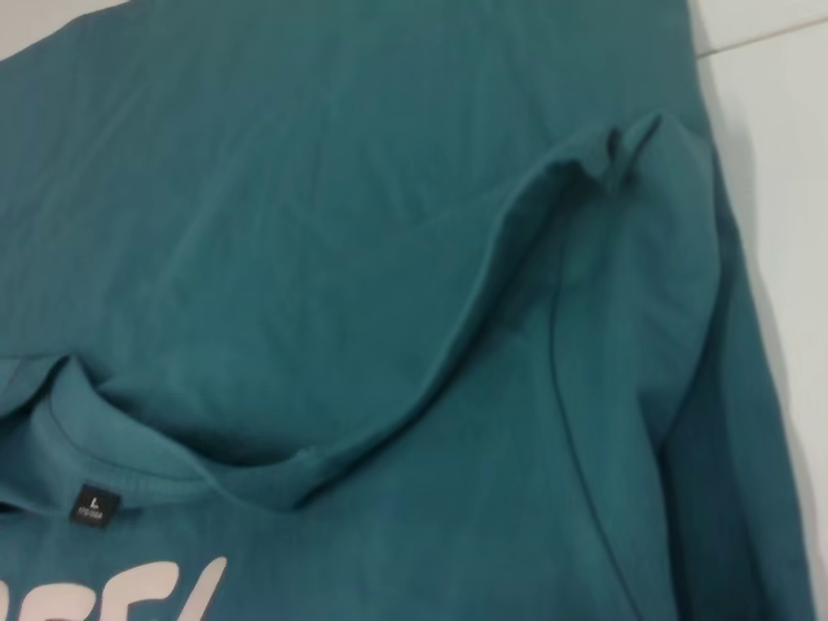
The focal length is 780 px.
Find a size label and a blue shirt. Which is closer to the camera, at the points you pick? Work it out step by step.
Size label: at (95, 502), depth ≈ 30.7 cm
Blue shirt: at (325, 194), depth ≈ 34.5 cm
Depths: 30.7 < 34.5
Closer: size label
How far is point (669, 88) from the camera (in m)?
0.29
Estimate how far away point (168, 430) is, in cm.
31.3
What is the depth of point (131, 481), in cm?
30.7
